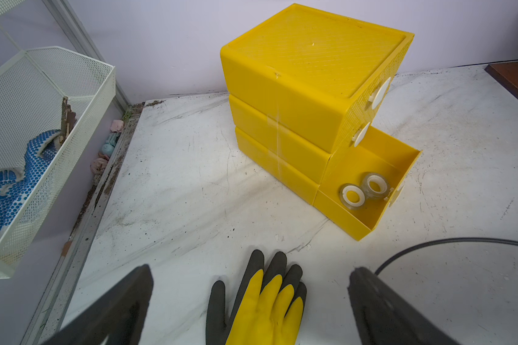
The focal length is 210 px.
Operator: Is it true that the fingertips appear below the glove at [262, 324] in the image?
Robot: no
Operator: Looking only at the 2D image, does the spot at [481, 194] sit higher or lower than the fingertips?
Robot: higher
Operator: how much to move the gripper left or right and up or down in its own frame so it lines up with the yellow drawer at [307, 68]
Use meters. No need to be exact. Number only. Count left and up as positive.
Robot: [-0.07, 0.07]
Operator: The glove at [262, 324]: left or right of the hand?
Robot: right
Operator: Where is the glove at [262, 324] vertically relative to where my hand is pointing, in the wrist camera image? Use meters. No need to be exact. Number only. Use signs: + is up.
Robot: -0.22
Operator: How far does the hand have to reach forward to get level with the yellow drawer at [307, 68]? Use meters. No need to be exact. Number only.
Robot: 0.22
